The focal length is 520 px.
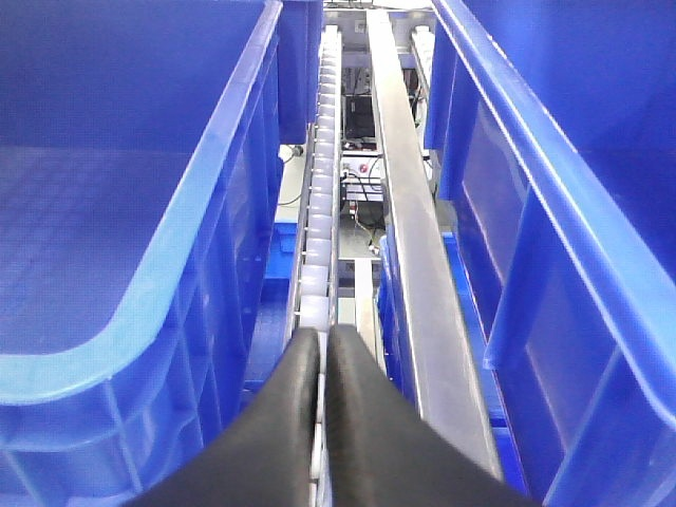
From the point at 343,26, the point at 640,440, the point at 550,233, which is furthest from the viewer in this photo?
the point at 343,26

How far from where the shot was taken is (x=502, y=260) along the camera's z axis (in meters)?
0.33

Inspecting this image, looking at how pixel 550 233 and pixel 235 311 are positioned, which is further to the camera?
pixel 235 311

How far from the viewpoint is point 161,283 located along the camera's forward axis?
0.15m

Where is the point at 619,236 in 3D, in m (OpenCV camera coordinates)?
(0.101, 0.002, 0.181)

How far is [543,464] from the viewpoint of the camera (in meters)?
0.25

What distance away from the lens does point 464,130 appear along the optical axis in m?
0.41

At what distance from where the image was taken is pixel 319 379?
107mm

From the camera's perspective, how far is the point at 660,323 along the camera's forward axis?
15.0cm

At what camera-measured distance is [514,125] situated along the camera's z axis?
26.5 cm

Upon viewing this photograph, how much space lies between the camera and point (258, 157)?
13.26 inches

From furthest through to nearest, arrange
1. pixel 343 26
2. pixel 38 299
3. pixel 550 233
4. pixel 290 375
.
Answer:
pixel 343 26, pixel 38 299, pixel 550 233, pixel 290 375

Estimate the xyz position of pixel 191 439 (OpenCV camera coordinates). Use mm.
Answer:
(-52, 81, 203)

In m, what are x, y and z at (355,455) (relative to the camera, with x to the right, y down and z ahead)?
(0.004, 0.031, 0.072)

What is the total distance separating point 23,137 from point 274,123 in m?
0.26

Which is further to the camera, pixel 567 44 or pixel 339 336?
pixel 567 44

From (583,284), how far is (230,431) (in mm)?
165

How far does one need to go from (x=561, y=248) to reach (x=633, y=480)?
90 millimetres

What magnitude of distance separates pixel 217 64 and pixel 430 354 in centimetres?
31.6

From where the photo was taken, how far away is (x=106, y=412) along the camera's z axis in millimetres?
139

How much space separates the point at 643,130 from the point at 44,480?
0.57 meters

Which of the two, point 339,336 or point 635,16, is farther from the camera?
point 635,16

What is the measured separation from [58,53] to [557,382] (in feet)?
1.51
